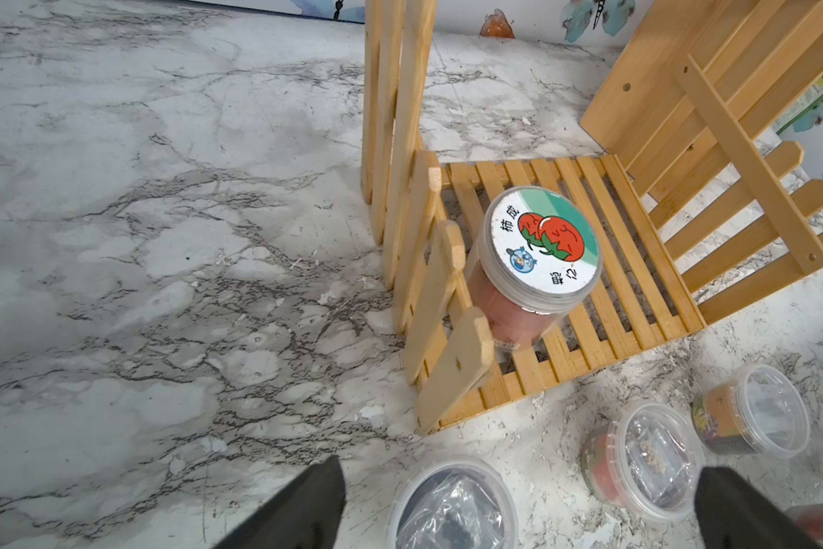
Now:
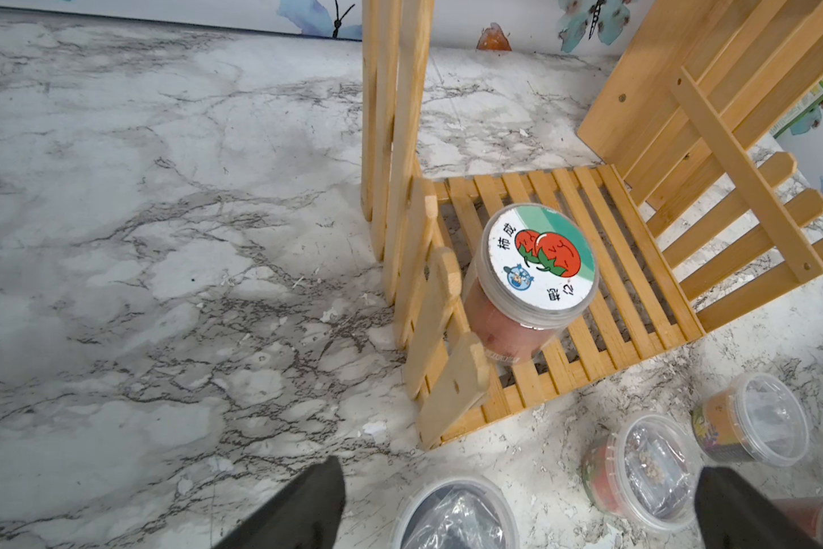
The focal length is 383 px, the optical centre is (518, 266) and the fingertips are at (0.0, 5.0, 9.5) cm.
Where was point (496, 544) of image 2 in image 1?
[495, 529]
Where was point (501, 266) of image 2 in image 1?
[503, 248]
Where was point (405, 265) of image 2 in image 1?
[405, 247]
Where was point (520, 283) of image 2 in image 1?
[523, 266]
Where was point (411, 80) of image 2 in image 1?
[415, 54]
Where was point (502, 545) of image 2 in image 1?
[500, 530]
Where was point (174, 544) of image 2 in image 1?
[165, 524]
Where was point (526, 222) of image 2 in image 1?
[529, 205]
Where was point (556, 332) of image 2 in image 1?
[558, 318]
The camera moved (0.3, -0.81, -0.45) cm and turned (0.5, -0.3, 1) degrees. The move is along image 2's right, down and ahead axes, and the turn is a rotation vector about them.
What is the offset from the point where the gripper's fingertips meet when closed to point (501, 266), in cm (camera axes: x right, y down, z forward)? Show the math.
Match in image 1: (503, 248)
Lens distortion: small
Without the rotation = (503, 248) rotated by (-0.5, 0.3, -1) degrees = (505, 252)
Parallax in y = 252 − 266 = -14 px
Pixels from centre = 252 − 266 = -14 px
Depth = (focal length × move down − pixels from centre × move ahead) / parallax = (383 × (-0.81) − (-14) × (-0.45)) / (-14) = (-310.23 − 6.3) / (-14) = -316.53 / (-14) = 22.6 cm
Right of the camera = (x − centre x) × depth / focal length = (501 − 518) × 22.6 / 383 = -1.0 cm
Down from the camera = (y − centre y) × depth / focal length = (266 − 266) × 22.6 / 383 = 0.0 cm
From the fingertips = (right, down, depth) − fingertips = (-1.0, 0.0, 22.6) − (0.0, 5.0, 9.5) = (-1.0, -5.0, 13.1) cm
Would closing now pinch that exact spot? no
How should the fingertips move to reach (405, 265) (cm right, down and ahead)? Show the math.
Match in image 1: (405, 247)
Lens distortion: small, but non-square pixels can throw off triangulation
Estimated depth ≈ 22.1 cm
Right of the camera = (x − centre x) × depth / focal length = (405 − 518) × 22.1 / 383 = -6.5 cm
Down from the camera = (y − centre y) × depth / focal length = (265 − 266) × 22.1 / 383 = -0.1 cm
From the fingertips = (right, down, depth) − fingertips = (-6.5, -0.1, 22.1) − (0.0, 5.0, 9.5) = (-6.5, -5.1, 12.6) cm
Would closing now pinch that exact spot? no
